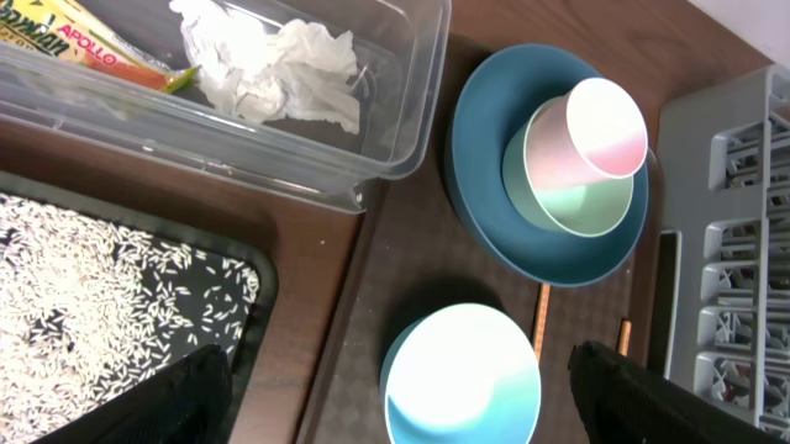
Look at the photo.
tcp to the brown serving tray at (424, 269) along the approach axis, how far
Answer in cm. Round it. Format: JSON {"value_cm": 20}
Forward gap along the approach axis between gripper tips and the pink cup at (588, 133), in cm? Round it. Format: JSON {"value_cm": 24}
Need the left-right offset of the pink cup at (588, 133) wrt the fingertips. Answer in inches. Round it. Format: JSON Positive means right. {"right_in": 6}
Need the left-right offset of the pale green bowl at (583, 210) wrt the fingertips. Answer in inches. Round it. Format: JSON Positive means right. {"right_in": 6}
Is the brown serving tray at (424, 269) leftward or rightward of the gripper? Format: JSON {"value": "right"}
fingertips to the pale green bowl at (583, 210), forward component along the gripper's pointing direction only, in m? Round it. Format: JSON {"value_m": 0.24}
